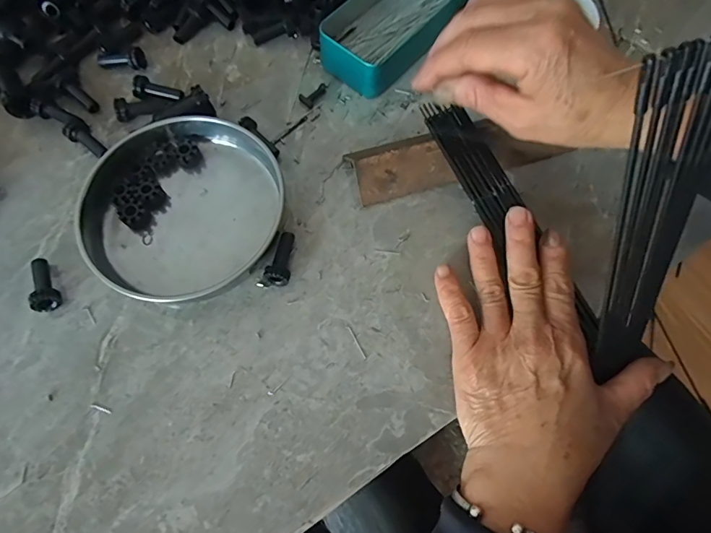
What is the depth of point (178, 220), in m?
0.31
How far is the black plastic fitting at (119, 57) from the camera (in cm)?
37.8
